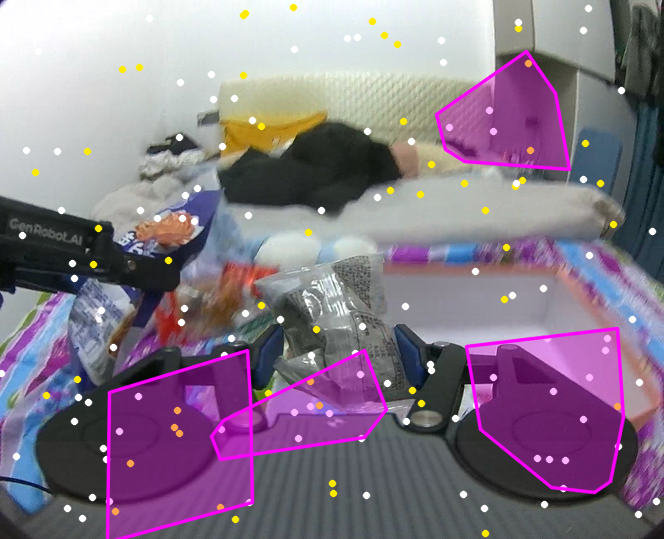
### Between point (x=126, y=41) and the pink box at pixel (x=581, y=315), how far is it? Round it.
227 cm.

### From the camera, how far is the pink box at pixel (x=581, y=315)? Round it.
34 cm.

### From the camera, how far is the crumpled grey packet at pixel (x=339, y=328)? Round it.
13 cm.

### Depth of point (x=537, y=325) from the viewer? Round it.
46 cm.

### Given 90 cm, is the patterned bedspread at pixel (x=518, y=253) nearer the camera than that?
Yep.

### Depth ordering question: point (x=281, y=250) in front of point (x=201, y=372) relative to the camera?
Nope.

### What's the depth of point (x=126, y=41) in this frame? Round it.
116 cm.

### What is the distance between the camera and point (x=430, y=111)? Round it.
177 cm.

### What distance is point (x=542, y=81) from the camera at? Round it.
154 cm.

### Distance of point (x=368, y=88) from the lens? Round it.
173 cm.

